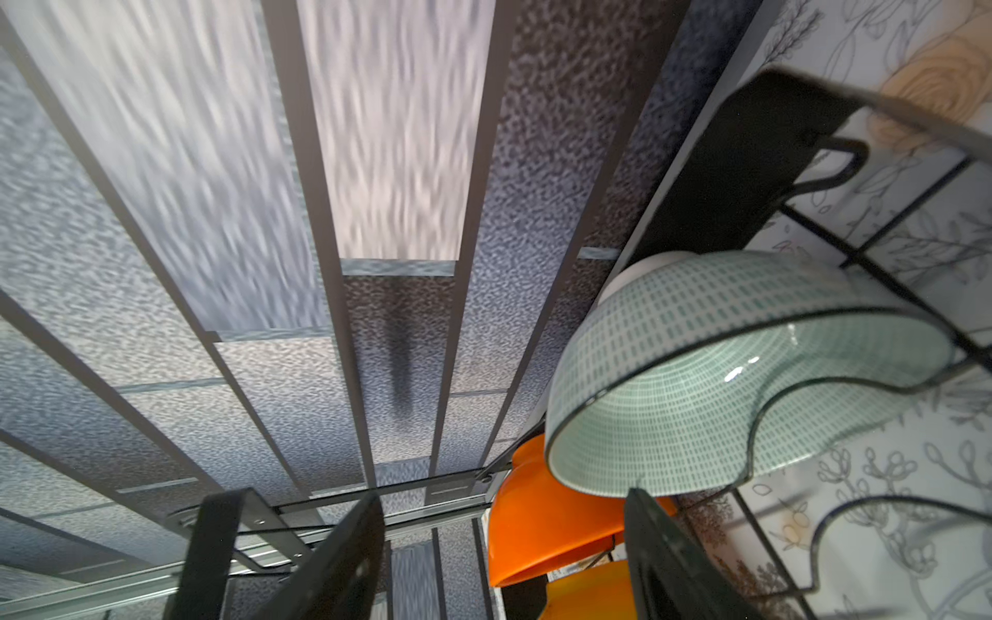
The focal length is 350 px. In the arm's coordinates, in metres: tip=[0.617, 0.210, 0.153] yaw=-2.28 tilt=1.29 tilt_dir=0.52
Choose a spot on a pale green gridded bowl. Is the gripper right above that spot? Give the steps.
Pale green gridded bowl: at (698, 376)
Spot straight below the gripper: (818, 446)
Error right in the image ~ -0.039 m
Error up in the image ~ 0.015 m
Image right, in the arm's axes = (cos(yaw), sin(yaw)) = (cos(-2.28), sin(-2.28)) = (-0.651, -0.759)
Image up, in the arm's axes = (-sin(yaw), cos(yaw)) = (0.759, -0.651)
Move = error right * image right + error up * image up = -0.039 * (-0.651, -0.759) + 0.015 * (0.759, -0.651) = (0.037, 0.020) m
Target = tip + move = (0.617, 0.210) + (0.037, 0.020) = (0.654, 0.230) m
Length of the move = sqrt(0.037**2 + 0.020**2) = 0.042 m
Lined up (within 0.02 m)? 0.042 >= 0.02, so no
